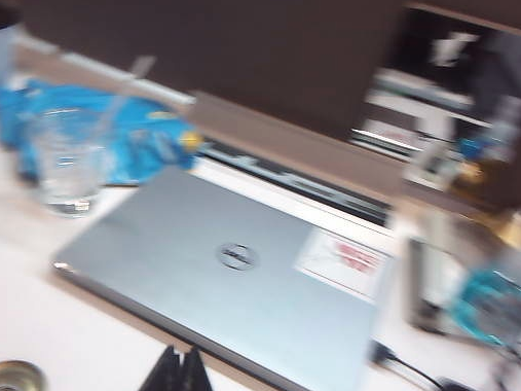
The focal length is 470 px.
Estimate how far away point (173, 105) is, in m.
0.811
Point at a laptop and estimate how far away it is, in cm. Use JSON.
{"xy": [276, 294], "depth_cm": 48.5}
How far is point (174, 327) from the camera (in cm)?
44.0
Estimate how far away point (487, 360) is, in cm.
49.0
